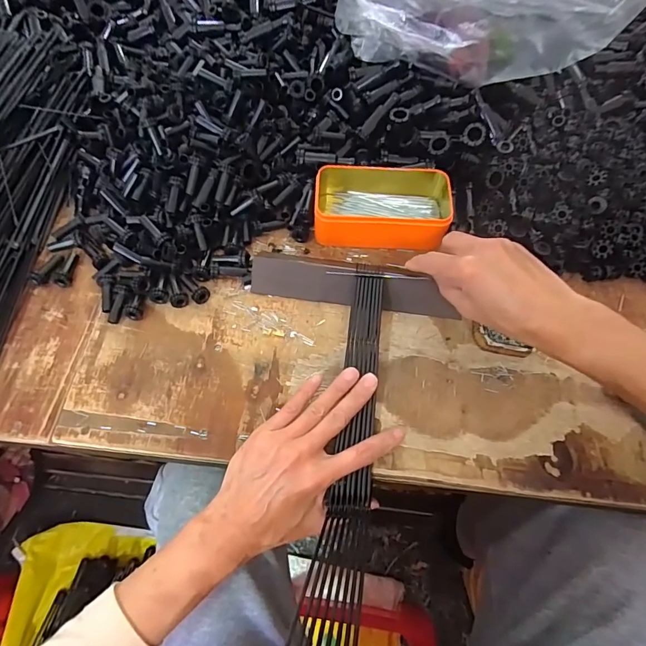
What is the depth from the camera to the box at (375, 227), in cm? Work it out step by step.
Edges: (313, 205), (454, 211)
Real size parallel to the image plane ≈ 15.8 cm
Size in the image = √((454 − 313)² + (211 − 205)²) = 141 px
Focal length ≈ 420 px
Distance = focal length × real size / size in the image = 420 × 15.8 / 141 = 47.1 cm
